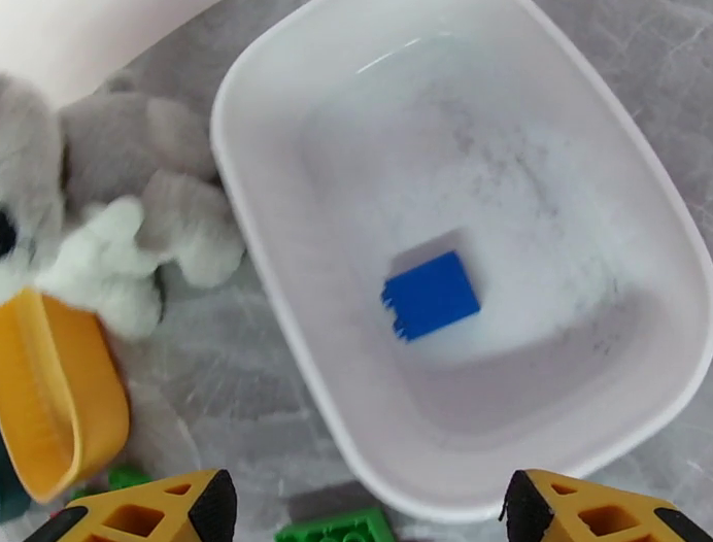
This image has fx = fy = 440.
Operator: Give the depth of pixel x=632, y=135 relative to the camera. No need to be exact.
Robot: Its depth is about 0.13 m.
Operator: Give the depth of pixel x=440, y=360 relative to the camera. No need to be exact.
Robot: Its depth is about 0.21 m.
Operator: Give the depth of pixel x=73, y=286 relative to the camera. No need to be exact.
Robot: Its depth is about 0.21 m.
Operator: Give the depth of pixel x=609, y=286 relative to the camera. No need to be exact.
Robot: Its depth is about 0.19 m.
Operator: Give the depth of pixel x=144, y=478 relative to the camera. No need to be exact.
Robot: Its depth is about 0.27 m.
